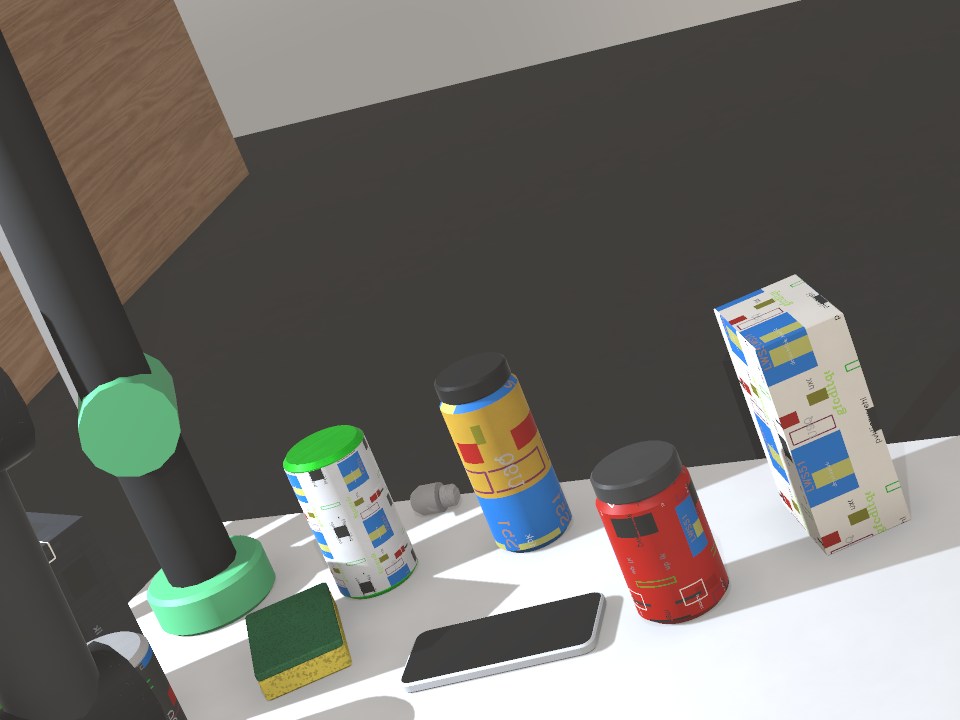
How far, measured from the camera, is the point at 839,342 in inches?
52.39

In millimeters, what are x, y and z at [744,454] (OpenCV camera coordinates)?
(445, 159, 3441)

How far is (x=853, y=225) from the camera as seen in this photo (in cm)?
419.8

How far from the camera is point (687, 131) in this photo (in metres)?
5.197

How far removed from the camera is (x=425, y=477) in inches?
151.19

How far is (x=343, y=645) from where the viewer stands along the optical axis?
148.1 centimetres

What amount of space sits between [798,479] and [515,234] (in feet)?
11.860

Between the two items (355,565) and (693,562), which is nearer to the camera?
(693,562)

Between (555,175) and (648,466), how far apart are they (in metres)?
3.970

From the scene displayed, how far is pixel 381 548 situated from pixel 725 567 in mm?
283

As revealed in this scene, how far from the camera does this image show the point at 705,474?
1554 mm

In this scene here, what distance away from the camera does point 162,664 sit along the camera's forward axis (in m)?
1.602

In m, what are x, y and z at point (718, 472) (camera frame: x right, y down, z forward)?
(0.181, 0.085, 1.549)

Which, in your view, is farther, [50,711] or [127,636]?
[127,636]

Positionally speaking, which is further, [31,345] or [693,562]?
[31,345]

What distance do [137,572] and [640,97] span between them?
2323 mm

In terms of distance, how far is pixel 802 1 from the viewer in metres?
5.925
